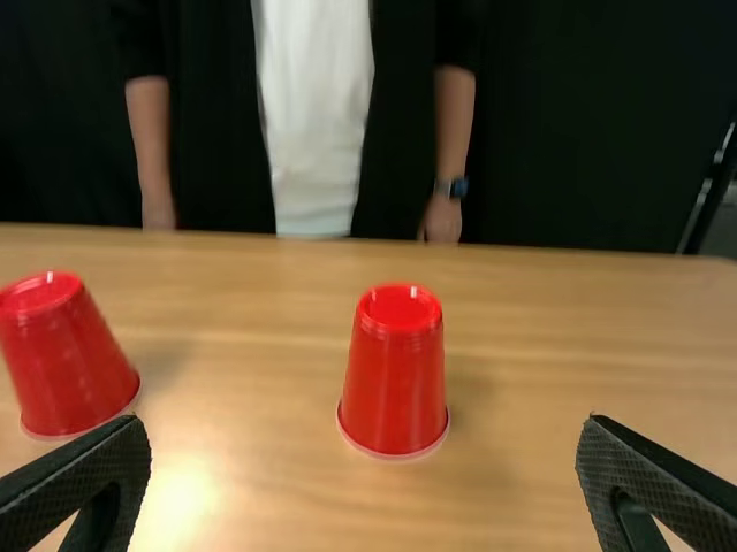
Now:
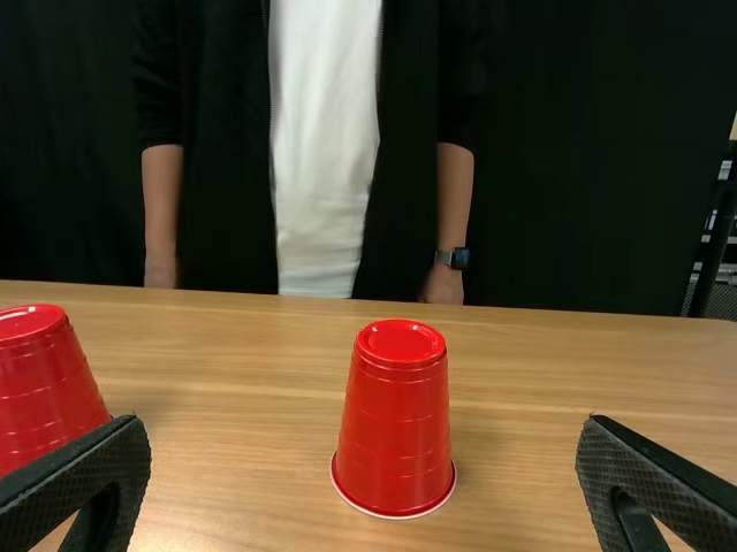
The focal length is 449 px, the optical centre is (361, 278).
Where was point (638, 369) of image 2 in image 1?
[625, 311]
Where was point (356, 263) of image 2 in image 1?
[353, 199]
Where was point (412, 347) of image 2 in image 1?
[410, 316]
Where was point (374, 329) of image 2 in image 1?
[374, 297]
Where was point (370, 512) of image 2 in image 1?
[372, 451]
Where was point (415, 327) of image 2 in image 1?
[412, 292]
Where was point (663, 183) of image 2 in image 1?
[673, 108]
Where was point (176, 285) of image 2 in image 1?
[176, 225]
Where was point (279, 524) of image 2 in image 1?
[292, 467]
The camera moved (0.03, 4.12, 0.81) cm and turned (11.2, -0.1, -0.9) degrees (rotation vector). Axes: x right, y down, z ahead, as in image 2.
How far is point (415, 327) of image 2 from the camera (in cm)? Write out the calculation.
Same point in image 1: (412, 292)
Lens distortion: small
With the camera's turn undone = (412, 292) rotated by (-11.2, 0.1, 0.9) degrees = (413, 382)
Parallax in y = 382 - 327 = 55 px
Pixels from centre = 382 - 278 = 104 px
Depth = (focal length × move down - pixels from centre × move ahead) / parallax = (449 × 4.12 - 104 × 0.81) / 55 = (1849.88 - 84.24) / 55 = 1765.64 / 55 = 32.1 cm
